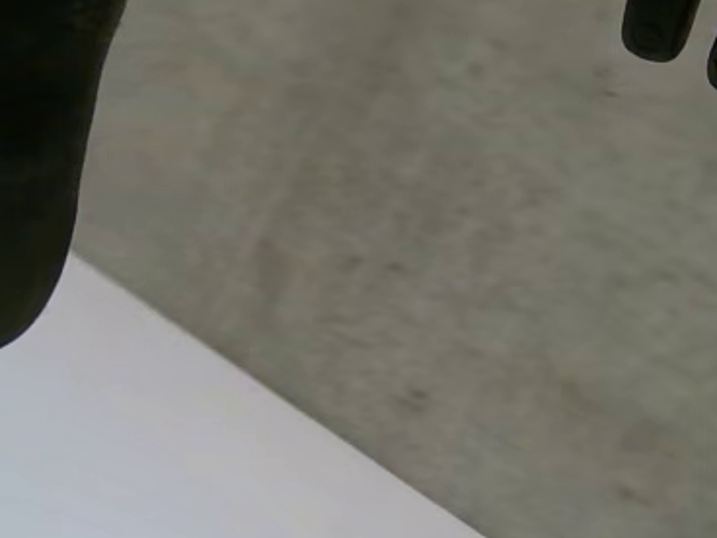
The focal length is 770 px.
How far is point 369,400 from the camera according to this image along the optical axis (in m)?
0.71

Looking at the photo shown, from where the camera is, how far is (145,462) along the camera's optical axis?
1.866 feet

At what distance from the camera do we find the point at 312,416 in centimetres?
73.5

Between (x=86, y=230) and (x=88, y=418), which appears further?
(x=86, y=230)

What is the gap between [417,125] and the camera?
2.197ft

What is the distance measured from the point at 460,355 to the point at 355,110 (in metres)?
0.24

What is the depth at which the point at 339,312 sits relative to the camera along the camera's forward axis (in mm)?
715

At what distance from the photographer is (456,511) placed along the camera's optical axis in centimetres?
69.8

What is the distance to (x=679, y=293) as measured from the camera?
612mm

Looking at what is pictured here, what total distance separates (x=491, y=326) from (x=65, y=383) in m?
0.35

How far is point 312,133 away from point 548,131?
21.3cm

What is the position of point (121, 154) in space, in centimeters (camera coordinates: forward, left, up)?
(77.1, 23.0, 11.2)

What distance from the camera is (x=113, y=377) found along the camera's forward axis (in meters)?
0.64

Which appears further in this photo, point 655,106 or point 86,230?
point 86,230

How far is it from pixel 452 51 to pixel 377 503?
391 millimetres

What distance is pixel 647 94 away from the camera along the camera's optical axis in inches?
23.69

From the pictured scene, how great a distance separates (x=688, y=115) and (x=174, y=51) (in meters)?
0.47

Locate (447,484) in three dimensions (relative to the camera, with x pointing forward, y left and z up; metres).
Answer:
(0.700, -0.082, -0.196)

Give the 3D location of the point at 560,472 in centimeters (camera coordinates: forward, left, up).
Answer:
(66.3, -17.7, -17.8)

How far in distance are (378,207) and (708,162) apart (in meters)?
0.28

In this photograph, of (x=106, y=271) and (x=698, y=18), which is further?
(x=106, y=271)
